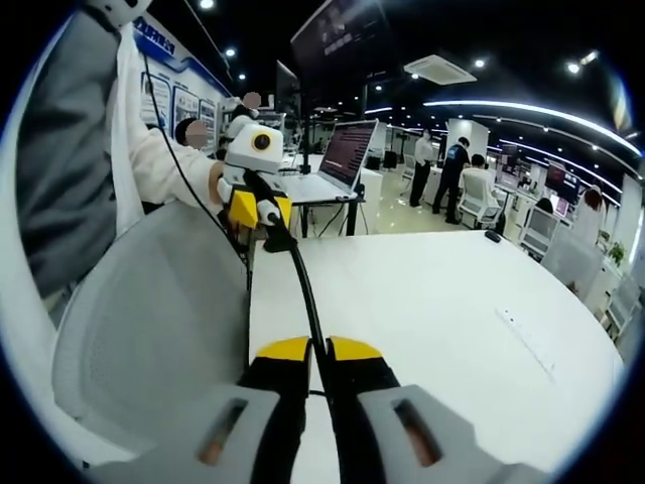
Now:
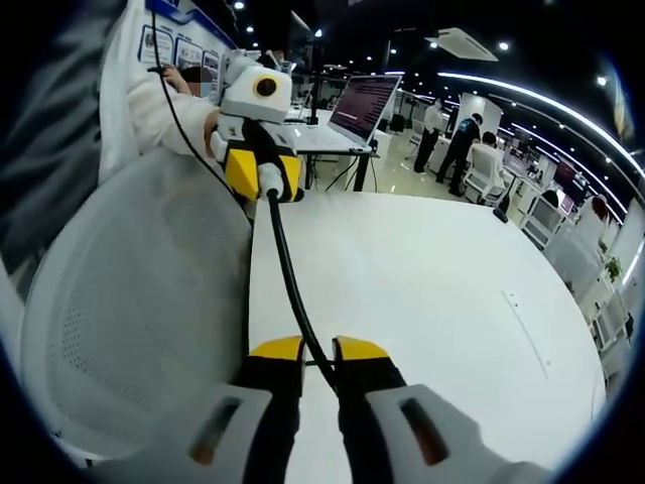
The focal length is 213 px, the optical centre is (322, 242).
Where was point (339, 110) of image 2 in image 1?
[326, 158]
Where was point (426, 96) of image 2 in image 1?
[415, 128]
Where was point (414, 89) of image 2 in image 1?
[403, 123]
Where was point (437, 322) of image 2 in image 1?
[427, 347]
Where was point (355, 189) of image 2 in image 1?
[347, 233]
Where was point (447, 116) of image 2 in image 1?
[438, 145]
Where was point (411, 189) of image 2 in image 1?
[408, 224]
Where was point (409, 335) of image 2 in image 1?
[399, 361]
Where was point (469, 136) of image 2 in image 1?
[458, 162]
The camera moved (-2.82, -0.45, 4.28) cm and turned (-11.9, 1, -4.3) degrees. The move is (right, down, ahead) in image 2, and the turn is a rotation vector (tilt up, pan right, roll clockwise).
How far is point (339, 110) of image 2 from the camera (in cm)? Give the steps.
Match in image 1: (326, 158)
Lens distortion: too large to triangulate
Depth by eye ≈ 70.7 cm
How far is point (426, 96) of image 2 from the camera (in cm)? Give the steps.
Match in image 1: (415, 128)
Lens distortion: too large to triangulate
Depth by eye ≈ 420.5 cm
